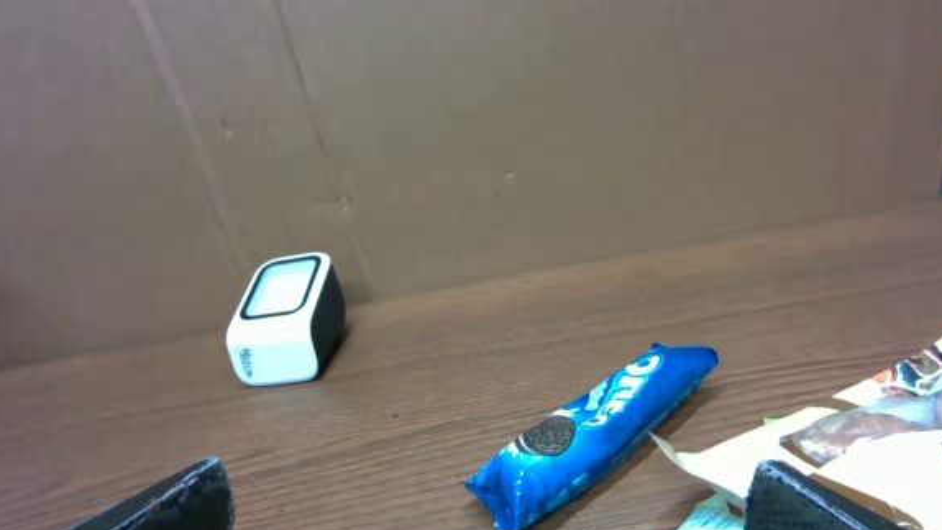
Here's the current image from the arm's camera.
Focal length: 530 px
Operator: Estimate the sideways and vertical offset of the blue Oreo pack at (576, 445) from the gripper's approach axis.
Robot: right: 5.2 cm, then down: 14.1 cm
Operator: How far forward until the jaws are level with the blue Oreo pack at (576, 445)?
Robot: 17.6 cm
